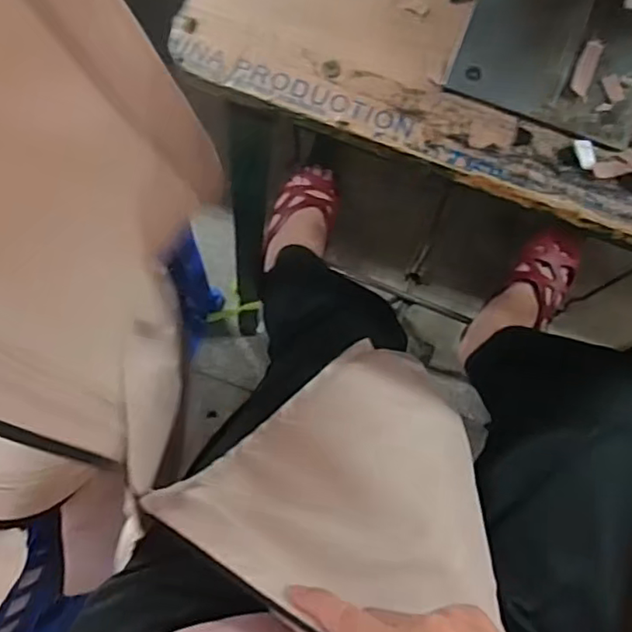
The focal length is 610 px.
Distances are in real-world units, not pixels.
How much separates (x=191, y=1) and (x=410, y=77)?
15.1 cm

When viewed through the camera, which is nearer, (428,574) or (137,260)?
(428,574)

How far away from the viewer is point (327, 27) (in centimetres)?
39.0

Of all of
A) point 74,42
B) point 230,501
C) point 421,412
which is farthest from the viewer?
point 421,412

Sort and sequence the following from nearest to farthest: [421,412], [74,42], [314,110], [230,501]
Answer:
[74,42] < [314,110] < [230,501] < [421,412]

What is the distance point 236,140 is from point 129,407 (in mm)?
224

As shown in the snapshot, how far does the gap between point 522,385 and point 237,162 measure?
1.125 feet

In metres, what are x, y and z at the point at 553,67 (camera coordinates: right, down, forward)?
(0.152, -0.160, 0.385)

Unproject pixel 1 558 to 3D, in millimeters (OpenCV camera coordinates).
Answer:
(-268, 206, 528)

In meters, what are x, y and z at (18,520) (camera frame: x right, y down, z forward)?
(-0.267, 0.183, 0.555)

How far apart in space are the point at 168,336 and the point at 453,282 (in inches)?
25.29

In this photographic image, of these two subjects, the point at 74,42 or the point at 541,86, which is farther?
the point at 541,86

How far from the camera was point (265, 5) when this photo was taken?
0.392 m

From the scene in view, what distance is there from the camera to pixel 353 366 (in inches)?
19.52

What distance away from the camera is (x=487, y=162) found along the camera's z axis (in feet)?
1.219

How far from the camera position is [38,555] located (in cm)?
70.7

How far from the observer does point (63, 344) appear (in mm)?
457

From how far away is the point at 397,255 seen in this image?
1.119 metres

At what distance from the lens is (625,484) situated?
1.534 feet

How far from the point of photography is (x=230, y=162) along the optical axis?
512 mm

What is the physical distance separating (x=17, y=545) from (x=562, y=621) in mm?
442

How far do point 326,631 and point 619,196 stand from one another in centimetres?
30.4
